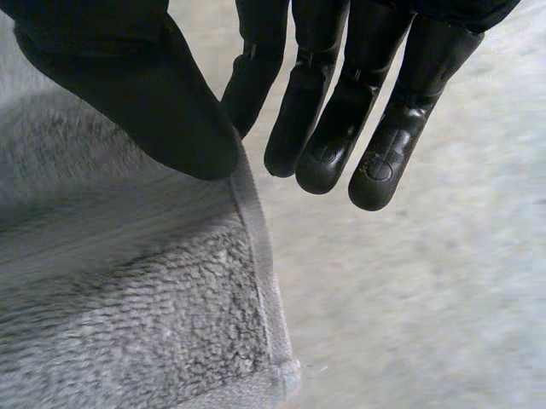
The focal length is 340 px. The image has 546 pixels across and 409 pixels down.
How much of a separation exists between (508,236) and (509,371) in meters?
0.24

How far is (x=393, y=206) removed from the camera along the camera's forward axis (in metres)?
0.62

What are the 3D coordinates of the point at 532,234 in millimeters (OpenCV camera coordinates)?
(480, 60, 608)

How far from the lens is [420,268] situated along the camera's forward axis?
60.9 cm

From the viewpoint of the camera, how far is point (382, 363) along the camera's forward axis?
601mm

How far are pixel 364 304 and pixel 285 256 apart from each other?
168 millimetres

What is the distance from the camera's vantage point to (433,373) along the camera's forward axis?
0.60 m

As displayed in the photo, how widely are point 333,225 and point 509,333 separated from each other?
14.46 inches

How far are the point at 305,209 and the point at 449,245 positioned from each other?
27.0 centimetres

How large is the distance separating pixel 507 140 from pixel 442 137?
121 mm

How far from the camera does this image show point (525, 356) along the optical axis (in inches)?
23.31

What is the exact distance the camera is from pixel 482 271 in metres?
0.61

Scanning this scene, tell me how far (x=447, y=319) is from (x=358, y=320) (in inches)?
6.29

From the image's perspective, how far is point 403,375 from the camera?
0.60m

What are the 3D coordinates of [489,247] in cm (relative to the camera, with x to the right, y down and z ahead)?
(40.0, 8.4, 60.8)

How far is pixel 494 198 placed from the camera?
61.4cm

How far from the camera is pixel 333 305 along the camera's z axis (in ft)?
2.00

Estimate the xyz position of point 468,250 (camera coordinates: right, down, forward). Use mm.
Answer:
(363, 88, 609)
